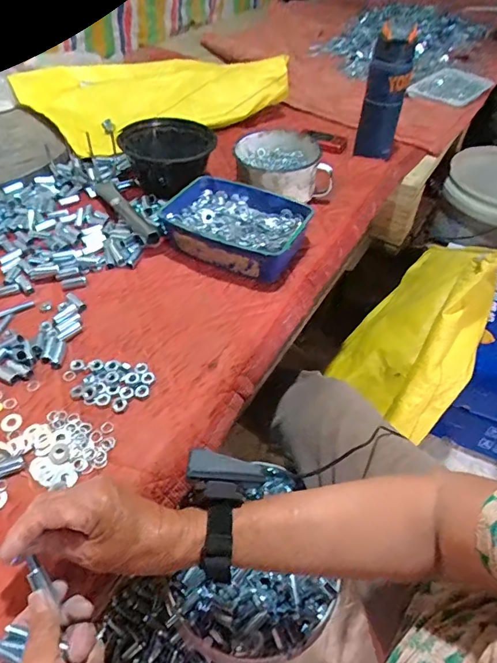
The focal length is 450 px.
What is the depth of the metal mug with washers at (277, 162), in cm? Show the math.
Edge pixels: (234, 146), (332, 181)
Actual span ≈ 18.4 cm
Span in the image = √((332 - 234)² + (181 - 146)²) = 104 px
Depth = focal length × actual span / span in the image = 450 × 18.4 / 104 = 79.6 cm
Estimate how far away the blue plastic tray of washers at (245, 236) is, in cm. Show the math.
Edge pixels: (166, 203), (298, 251)
Actual span ≈ 21.6 cm
Span in the image = √((298 - 166)² + (251 - 203)²) = 140 px
Depth = focal length × actual span / span in the image = 450 × 21.6 / 140 = 69.4 cm
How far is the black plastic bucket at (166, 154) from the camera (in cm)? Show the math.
Edge pixels: (117, 140), (217, 140)
Actual span ≈ 17.6 cm
Span in the image = 217 - 117 = 100 px
Depth = focal length × actual span / span in the image = 450 × 17.6 / 100 = 79.2 cm
